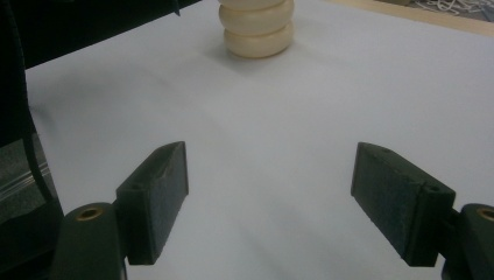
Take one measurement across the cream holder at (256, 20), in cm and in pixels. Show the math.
True size ≈ 9.2 cm
Opposite edges: (225, 29), (293, 29)
Apparent size = 293 - 225 = 68 px
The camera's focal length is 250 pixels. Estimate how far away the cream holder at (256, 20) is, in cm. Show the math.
Distance from the camera = focal length × true size / apparent size = 250 × 9.2 / 68 = 33.8 cm
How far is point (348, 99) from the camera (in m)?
0.275
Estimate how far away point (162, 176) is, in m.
0.078
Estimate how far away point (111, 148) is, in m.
0.271
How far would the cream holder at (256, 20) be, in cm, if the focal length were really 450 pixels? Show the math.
Distance from the camera = focal length × true size / apparent size = 450 × 9.2 / 68 = 60.9 cm
